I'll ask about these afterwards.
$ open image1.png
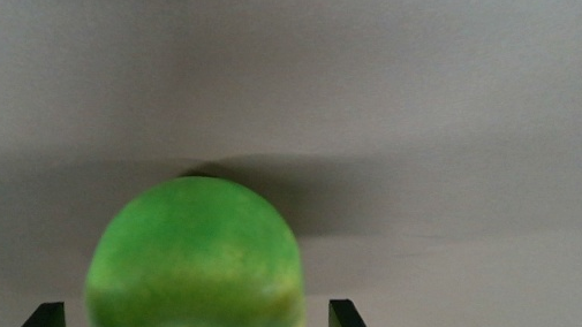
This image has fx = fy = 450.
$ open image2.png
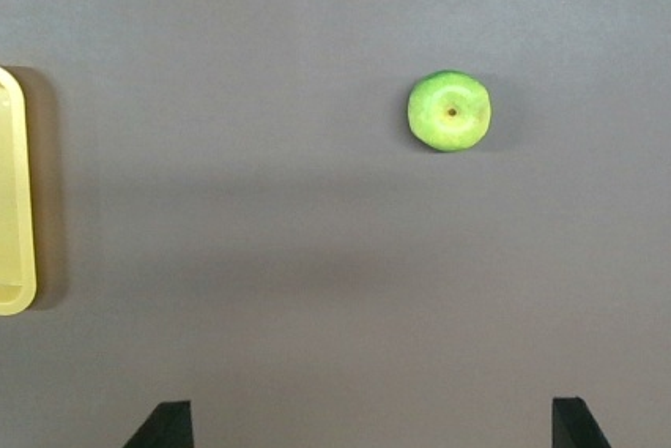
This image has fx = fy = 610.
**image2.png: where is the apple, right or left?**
right

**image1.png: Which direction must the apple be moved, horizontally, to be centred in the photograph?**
right

